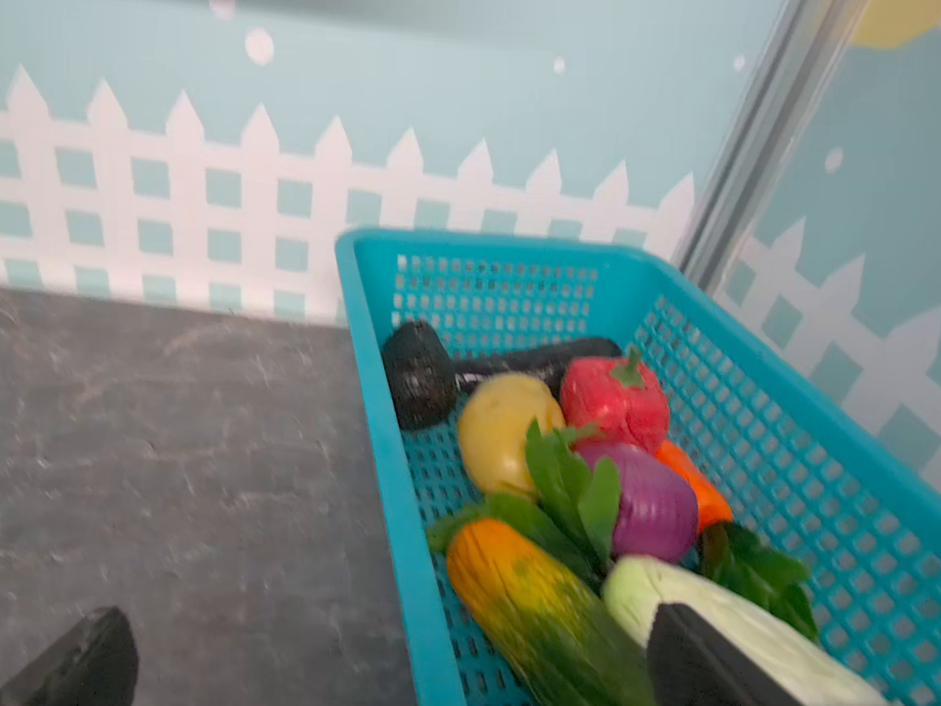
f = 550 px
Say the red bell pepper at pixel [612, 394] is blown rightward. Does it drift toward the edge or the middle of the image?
the edge
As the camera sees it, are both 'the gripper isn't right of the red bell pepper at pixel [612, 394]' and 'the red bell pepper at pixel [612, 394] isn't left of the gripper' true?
yes
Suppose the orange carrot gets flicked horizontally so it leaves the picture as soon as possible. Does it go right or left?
right
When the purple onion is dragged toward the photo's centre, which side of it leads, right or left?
left
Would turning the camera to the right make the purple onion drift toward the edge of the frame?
no
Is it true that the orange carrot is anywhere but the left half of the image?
yes
